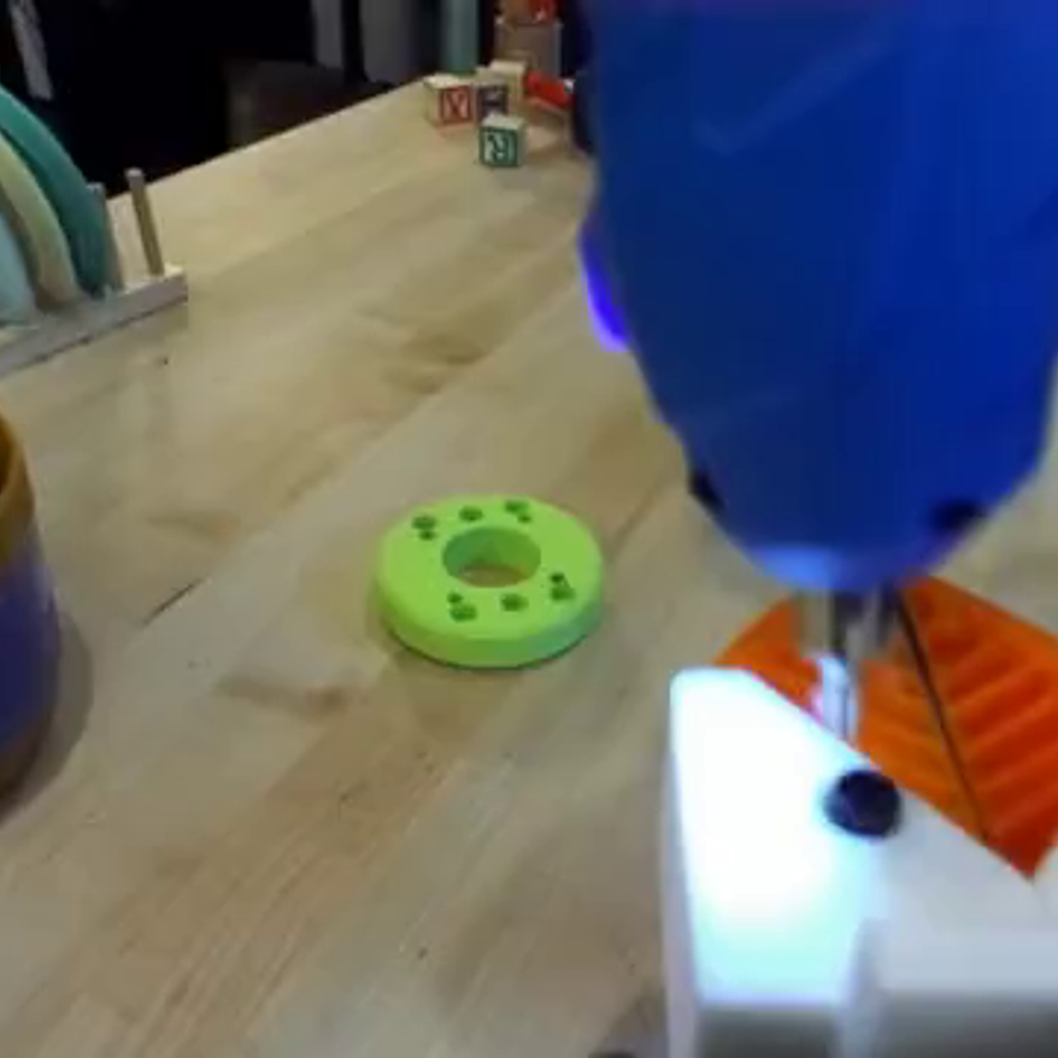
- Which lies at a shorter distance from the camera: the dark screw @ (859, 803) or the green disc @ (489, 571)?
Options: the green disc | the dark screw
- the dark screw
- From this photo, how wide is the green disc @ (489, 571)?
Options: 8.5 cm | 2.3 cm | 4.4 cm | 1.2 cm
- 8.5 cm
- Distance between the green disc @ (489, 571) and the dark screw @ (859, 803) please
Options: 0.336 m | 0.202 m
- 0.336 m
